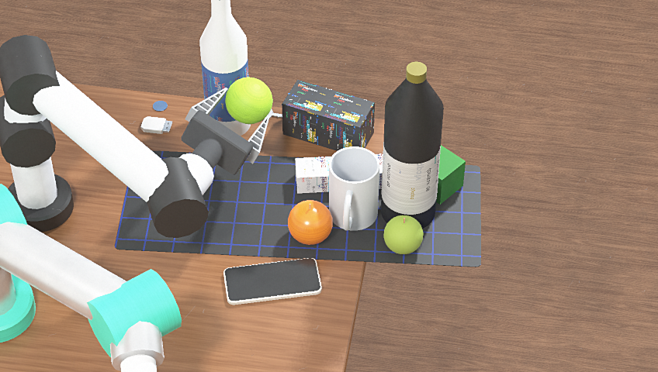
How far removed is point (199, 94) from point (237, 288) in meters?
1.497

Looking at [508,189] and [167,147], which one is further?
[508,189]

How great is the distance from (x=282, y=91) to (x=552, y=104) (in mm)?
668

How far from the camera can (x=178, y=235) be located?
221.4 centimetres

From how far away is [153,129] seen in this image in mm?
2537

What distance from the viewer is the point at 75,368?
87.01 inches

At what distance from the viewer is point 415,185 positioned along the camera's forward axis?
91.10 inches

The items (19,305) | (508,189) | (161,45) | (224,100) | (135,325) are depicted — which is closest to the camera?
(135,325)

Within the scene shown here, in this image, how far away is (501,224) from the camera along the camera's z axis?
11.301 feet

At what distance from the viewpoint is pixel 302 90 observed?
8.231ft

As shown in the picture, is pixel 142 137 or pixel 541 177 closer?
pixel 142 137

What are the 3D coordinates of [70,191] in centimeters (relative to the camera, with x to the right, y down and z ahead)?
(-41.4, 0.8, 240.9)

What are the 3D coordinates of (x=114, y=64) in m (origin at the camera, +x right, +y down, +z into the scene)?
(-0.544, -0.308, 3.811)

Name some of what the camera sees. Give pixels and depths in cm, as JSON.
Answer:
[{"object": "box", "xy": [327, 117], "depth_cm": 246.6}, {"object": "phone", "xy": [271, 280], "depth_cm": 231.3}]

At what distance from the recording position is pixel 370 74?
3788 millimetres

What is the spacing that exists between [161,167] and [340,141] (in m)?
0.398

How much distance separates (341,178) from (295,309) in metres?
0.245

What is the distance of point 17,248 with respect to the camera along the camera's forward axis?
2035 mm
